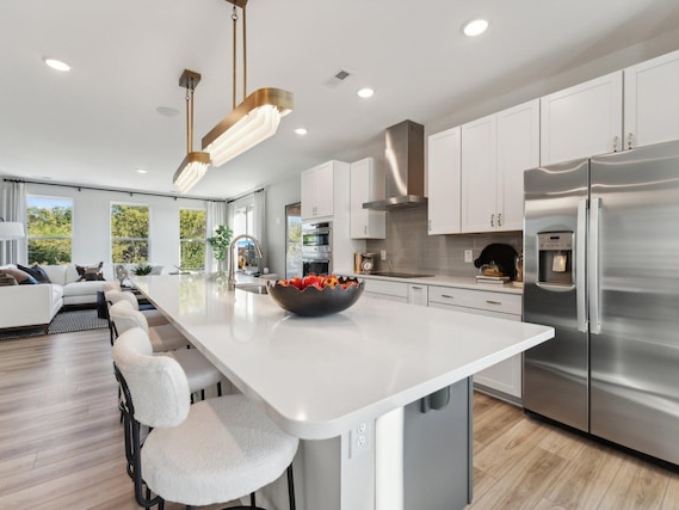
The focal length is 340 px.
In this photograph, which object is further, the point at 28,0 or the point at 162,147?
the point at 162,147

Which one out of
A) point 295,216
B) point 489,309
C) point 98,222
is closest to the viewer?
point 489,309

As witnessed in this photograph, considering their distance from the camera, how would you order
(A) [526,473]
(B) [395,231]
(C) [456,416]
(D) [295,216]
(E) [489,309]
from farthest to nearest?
1. (D) [295,216]
2. (B) [395,231]
3. (E) [489,309]
4. (A) [526,473]
5. (C) [456,416]

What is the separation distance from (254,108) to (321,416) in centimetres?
132

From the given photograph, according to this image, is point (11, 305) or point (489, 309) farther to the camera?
point (11, 305)

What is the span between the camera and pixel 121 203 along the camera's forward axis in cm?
754

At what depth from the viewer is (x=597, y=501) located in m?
1.51

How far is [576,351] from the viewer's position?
1974 millimetres

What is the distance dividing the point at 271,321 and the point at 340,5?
1771mm

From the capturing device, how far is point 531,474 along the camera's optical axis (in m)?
1.69

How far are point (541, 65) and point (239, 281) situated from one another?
292cm

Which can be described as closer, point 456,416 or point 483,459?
point 456,416

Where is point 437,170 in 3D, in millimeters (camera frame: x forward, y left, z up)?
(3166, -923, 797)

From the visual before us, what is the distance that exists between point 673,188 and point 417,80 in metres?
1.81

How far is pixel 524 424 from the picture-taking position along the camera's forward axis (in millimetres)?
2169

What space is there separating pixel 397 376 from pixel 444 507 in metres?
0.92

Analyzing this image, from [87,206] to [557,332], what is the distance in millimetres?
8461

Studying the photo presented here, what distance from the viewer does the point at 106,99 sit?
306 centimetres

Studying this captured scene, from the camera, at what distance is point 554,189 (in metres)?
2.09

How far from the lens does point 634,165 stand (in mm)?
1773

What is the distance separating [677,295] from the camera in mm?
1636

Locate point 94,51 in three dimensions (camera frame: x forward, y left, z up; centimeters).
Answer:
(232, 168, 140)

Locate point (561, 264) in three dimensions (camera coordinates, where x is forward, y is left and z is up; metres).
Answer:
(2.07, -1.37, -0.06)
